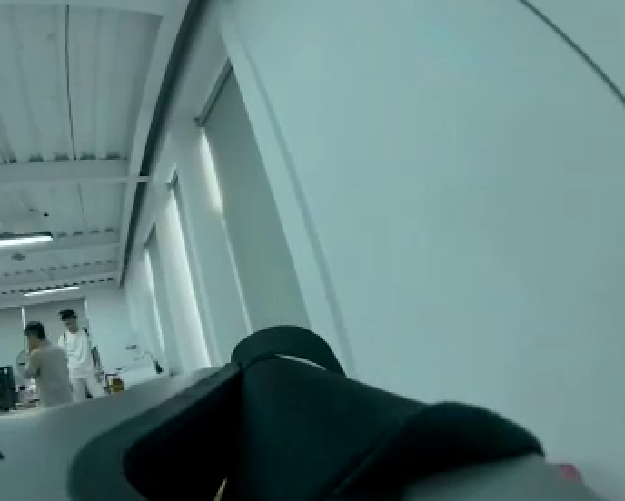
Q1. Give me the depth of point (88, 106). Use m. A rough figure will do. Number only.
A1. 1.4

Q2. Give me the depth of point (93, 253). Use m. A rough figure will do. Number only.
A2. 3.4

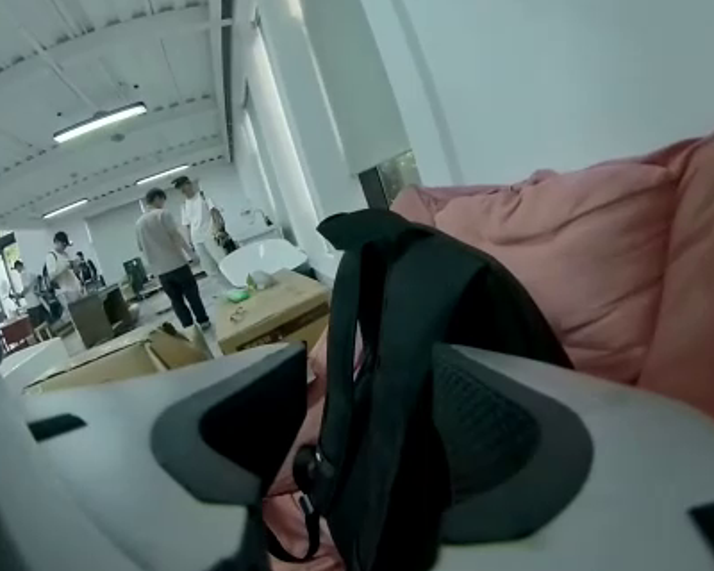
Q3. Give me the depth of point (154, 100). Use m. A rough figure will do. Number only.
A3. 2.6

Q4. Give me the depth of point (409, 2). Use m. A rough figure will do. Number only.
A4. 0.3

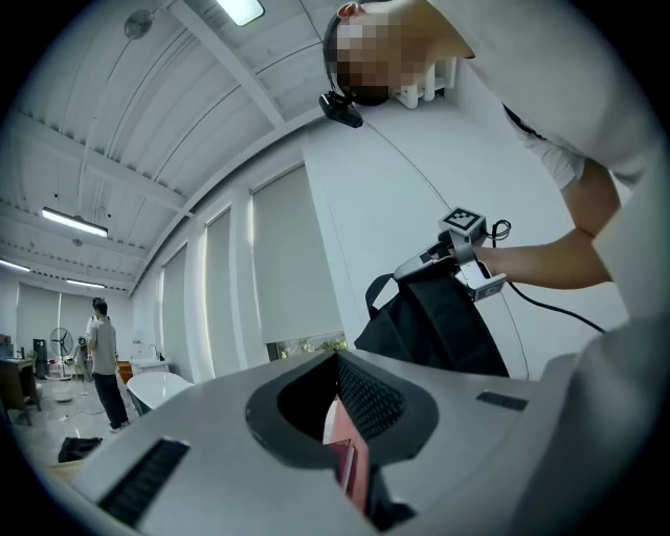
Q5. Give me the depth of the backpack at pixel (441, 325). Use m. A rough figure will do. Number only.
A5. 0.2

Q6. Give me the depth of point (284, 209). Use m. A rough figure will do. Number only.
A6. 1.4

